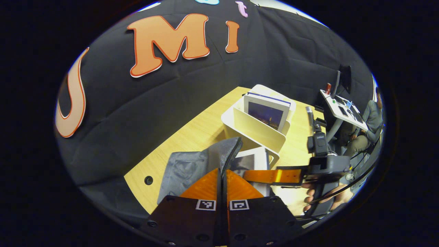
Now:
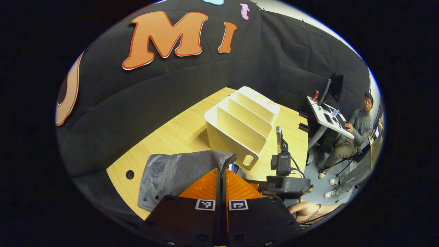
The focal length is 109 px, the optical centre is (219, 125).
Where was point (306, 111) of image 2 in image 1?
[321, 105]
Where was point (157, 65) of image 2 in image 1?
[167, 70]
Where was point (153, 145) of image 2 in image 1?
[171, 150]
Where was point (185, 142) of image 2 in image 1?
[202, 145]
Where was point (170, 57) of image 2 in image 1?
[178, 60]
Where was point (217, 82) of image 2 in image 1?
[229, 82]
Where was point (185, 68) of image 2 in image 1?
[195, 70]
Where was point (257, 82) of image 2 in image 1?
[269, 79]
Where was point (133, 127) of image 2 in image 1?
[149, 133]
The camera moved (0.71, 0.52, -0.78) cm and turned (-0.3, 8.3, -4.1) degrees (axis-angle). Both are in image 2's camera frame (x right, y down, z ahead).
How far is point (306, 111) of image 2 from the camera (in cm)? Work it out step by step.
Match in image 1: (321, 105)
Lens distortion: too large to triangulate
Estimated depth ≈ 104.8 cm
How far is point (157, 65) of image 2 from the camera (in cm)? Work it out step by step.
Match in image 1: (167, 70)
Lens distortion: too large to triangulate
Estimated depth ≈ 32.3 cm
